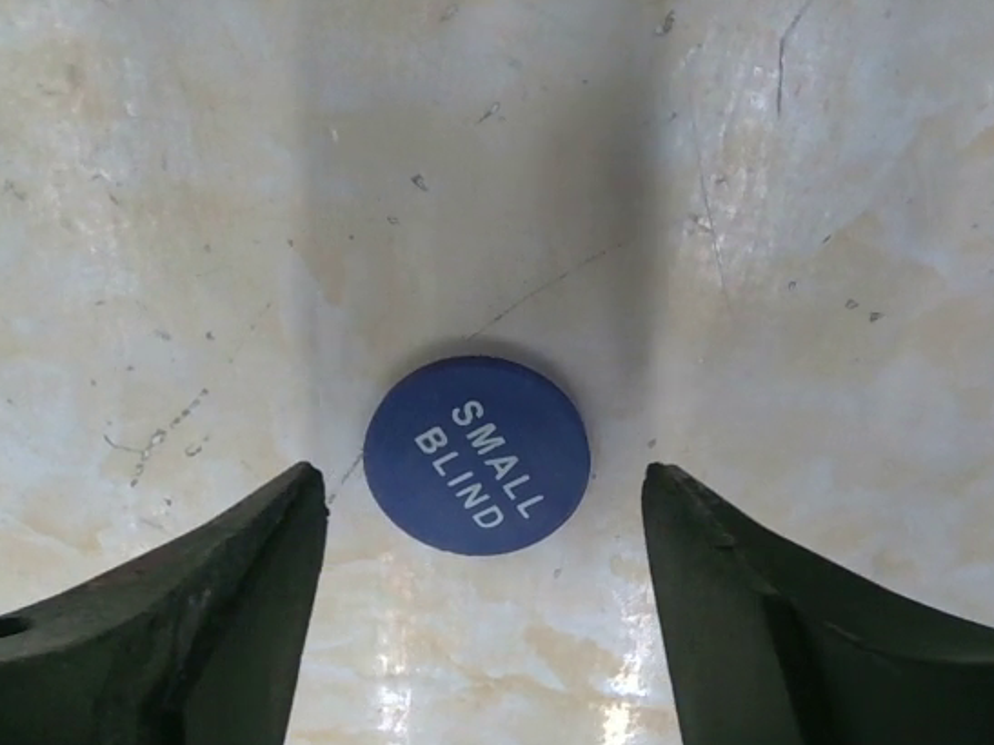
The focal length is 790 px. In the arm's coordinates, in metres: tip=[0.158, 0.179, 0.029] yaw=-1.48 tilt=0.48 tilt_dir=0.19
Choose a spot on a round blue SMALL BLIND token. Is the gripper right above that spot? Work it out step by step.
Round blue SMALL BLIND token: at (473, 440)
Where the gripper would land: (488, 476)
Error right in the picture: about -0.002 m
Error up in the picture: about 0.009 m
Picture right, in the arm's axes = (cos(yaw), sin(yaw)) = (cos(-1.48), sin(-1.48)) = (0.091, -0.996)
Picture up, in the arm's axes = (-sin(yaw), cos(yaw)) = (0.996, 0.091)
Move = error right * picture right + error up * picture up = -0.002 * (0.091, -0.996) + 0.009 * (0.996, 0.091) = (0.009, 0.003) m
Goal = tip + move = (0.158, 0.179) + (0.009, 0.003) = (0.167, 0.182) m
Distance to move = sqrt(0.009^2 + 0.003^2) = 0.009 m
Lined up (within 0.02 m)? 0.009 < 0.02, so yes
